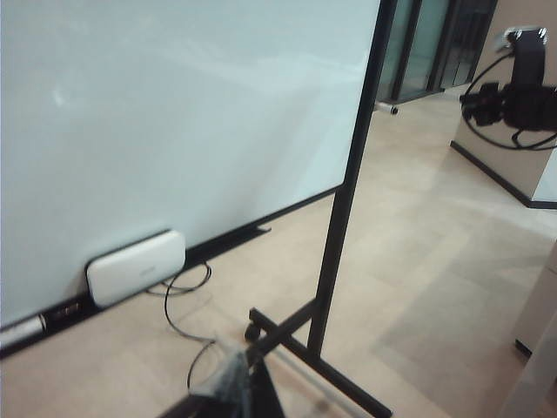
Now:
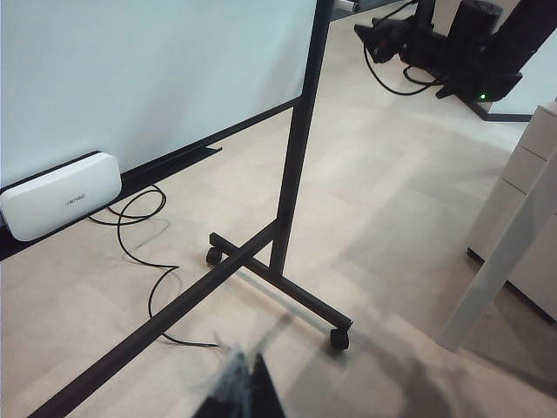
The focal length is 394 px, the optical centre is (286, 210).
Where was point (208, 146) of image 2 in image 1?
[258, 227]
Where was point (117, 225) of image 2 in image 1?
[165, 296]
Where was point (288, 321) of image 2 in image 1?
[325, 408]
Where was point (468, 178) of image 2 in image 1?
[514, 266]
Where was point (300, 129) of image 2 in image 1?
[342, 211]
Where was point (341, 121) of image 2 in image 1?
[381, 204]
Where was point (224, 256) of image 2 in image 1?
[263, 333]
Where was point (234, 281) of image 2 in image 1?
[271, 360]
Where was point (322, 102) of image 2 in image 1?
[362, 186]
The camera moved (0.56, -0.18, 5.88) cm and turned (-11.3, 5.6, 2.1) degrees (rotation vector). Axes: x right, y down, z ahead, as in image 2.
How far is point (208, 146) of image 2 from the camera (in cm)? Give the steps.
Match in image 1: (258, 227)
Lens distortion: small
Without the rotation = (258, 227) rotated by (11.3, -5.6, -2.1) degrees = (217, 150)
Disparity in x = 217 - 208 = 9 px, too small to triangulate
Estimated depth ≈ 63.5 cm
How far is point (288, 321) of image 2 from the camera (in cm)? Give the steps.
Match in image 1: (325, 408)
Lens distortion: small
Without the rotation = (325, 408) rotated by (11.3, -5.6, -2.1) degrees = (290, 317)
Disparity in y = 317 - 321 = -4 px, too small to triangulate
Estimated depth ≈ 117.2 cm
